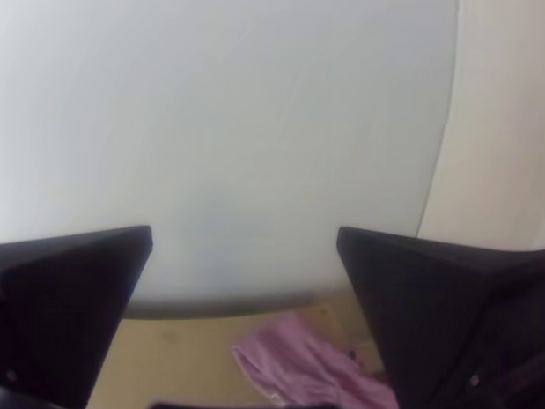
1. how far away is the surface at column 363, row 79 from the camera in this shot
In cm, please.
50.0 centimetres.
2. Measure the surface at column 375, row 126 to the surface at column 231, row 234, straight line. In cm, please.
35.0 centimetres.
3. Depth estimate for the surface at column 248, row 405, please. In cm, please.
37.9 centimetres.
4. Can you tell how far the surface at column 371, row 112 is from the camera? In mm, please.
536 millimetres.
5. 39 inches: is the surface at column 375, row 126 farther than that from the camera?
No.
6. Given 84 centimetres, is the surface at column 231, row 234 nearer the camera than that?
Yes.
